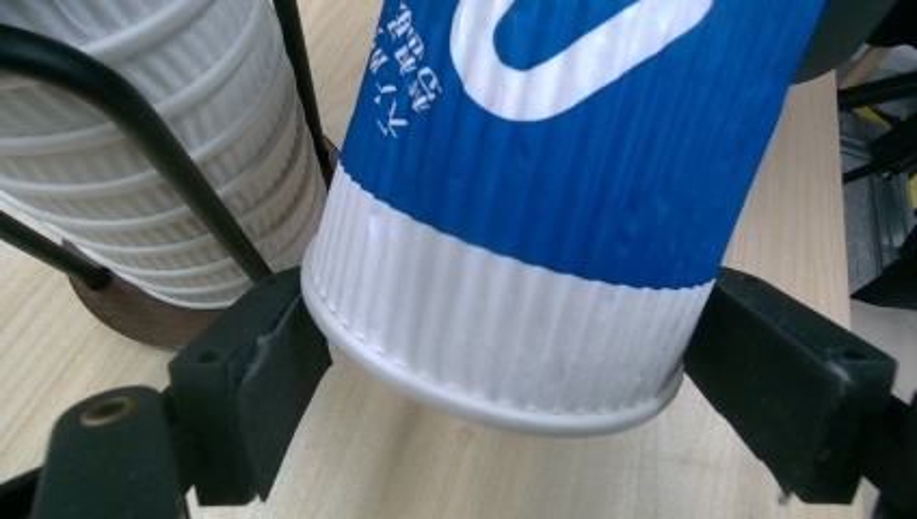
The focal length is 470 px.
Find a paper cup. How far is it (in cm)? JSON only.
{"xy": [559, 132], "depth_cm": 6.0}
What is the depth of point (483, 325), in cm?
6.8
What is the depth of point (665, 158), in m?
0.06
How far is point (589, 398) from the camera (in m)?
0.07
